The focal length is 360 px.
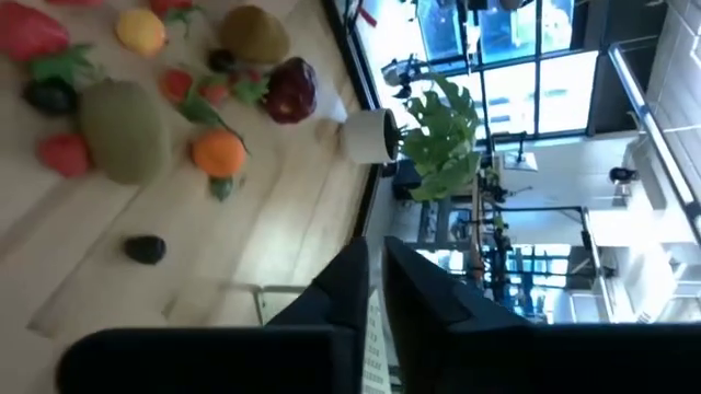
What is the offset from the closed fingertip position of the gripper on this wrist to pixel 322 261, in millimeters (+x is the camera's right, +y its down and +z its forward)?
(-50, 80, 433)

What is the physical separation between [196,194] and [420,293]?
0.298 meters

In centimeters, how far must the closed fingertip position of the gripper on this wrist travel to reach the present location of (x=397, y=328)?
2.5

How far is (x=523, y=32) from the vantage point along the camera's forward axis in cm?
380.1

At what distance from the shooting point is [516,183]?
13.812ft

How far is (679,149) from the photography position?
3.423 m

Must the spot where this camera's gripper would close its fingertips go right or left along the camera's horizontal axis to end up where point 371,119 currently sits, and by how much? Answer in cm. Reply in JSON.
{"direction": "right", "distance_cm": 2.7}

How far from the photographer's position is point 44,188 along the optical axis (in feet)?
0.710

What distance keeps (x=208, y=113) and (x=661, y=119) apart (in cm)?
475.8

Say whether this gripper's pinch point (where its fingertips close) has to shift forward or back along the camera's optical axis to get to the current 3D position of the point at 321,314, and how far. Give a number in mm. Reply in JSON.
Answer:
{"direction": "back", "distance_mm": 47}

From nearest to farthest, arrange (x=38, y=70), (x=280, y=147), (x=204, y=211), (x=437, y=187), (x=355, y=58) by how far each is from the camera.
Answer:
1. (x=38, y=70)
2. (x=204, y=211)
3. (x=280, y=147)
4. (x=437, y=187)
5. (x=355, y=58)

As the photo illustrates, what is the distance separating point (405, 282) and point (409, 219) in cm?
376.7

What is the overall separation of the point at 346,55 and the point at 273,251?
0.403 metres

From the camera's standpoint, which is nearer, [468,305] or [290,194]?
[468,305]

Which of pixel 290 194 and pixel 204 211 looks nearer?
pixel 204 211

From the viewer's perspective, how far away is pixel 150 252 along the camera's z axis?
10.37 inches

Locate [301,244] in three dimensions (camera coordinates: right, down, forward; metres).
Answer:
(-0.065, 0.066, 0.490)

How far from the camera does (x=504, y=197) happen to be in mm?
3985

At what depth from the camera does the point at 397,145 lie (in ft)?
2.064

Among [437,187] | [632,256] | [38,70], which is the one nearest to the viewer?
[38,70]

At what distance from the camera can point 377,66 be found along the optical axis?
2.523 feet

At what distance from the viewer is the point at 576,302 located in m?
3.983

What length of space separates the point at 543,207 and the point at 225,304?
15.140 feet

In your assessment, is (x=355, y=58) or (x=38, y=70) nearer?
(x=38, y=70)

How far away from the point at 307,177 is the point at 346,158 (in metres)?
0.152

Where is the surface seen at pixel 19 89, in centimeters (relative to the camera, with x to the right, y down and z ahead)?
(-19.3, -6.3, 20.7)

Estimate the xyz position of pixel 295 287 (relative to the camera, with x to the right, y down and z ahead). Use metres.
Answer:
(-0.070, 0.119, 0.466)
